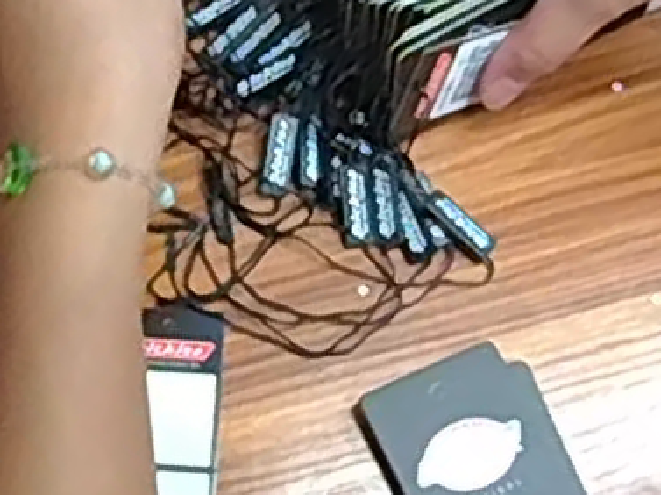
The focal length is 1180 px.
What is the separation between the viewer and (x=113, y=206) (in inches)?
12.17

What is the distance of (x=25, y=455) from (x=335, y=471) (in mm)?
123

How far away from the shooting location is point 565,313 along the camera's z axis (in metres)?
0.408

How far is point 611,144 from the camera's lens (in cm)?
43.0

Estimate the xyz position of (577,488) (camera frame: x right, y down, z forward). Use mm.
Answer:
(77, 76, 377)

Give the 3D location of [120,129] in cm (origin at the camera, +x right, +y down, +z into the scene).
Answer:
(-5.6, -3.2, 31.5)

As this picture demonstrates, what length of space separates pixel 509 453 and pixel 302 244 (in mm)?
98

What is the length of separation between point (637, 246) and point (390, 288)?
87 mm

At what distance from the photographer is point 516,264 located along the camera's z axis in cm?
41.1

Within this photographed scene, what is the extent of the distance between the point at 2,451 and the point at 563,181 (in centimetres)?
22.1

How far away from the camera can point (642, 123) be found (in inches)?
17.10

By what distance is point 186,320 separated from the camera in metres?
0.391

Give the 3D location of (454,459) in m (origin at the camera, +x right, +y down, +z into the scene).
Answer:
(0.039, 0.067, 0.376)

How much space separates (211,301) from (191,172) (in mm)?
48

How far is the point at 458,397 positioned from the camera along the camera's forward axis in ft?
1.257

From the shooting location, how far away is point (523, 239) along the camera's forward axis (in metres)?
0.414

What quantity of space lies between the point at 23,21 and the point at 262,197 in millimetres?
115

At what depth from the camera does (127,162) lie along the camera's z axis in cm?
31.4

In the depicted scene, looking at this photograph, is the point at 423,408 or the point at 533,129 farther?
the point at 533,129
